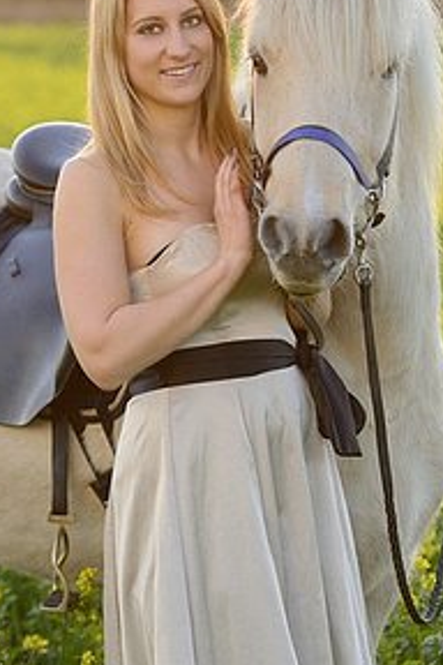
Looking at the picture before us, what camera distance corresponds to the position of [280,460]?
3276 mm

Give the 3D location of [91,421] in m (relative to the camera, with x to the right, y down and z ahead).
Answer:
(-0.30, 0.21, 3.96)

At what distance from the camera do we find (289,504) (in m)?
3.28

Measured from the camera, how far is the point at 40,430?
13.3 ft

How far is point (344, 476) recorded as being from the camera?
365 cm

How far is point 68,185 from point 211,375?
0.47 metres

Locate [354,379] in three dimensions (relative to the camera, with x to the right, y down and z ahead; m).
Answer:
(0.28, 0.10, 3.65)

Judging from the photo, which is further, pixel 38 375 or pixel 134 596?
pixel 38 375

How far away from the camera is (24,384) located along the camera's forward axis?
3959mm

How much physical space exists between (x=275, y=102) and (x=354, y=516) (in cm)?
95

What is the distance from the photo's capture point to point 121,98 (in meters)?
3.33

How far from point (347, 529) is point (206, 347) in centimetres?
48

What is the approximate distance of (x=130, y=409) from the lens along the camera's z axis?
335cm

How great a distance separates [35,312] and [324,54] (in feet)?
3.80

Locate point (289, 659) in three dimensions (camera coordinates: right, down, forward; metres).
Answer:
(0.13, 0.61, 3.20)

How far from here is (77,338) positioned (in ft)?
10.8

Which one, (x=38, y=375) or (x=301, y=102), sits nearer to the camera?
(x=301, y=102)

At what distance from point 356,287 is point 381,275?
0.06 m

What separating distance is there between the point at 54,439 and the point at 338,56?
4.02 ft

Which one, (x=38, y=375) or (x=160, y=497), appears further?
(x=38, y=375)

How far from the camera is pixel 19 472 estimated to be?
4.14 metres
